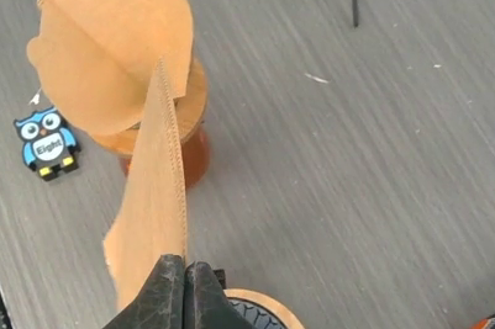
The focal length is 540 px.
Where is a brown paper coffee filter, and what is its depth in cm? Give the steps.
Position in the image: (116, 12)
Opposite edges: (41, 79), (188, 6)
Apparent size = √((188 − 41)² + (79 − 6)²) = 164 px
True size ≈ 10.0 cm
Depth = focal length × true size / apparent size = 540 × 10.0 / 164 = 32.9 cm
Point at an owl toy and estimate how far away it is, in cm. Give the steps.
Position in the image: (51, 146)
Opposite edges: (34, 114), (60, 173)
Apparent size = √((60 − 34)² + (173 − 114)²) = 64 px
True size ≈ 6.7 cm
Depth = focal length × true size / apparent size = 540 × 6.7 / 64 = 56.5 cm
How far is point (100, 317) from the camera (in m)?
0.500
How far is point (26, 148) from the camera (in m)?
0.528
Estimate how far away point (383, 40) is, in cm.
55.5
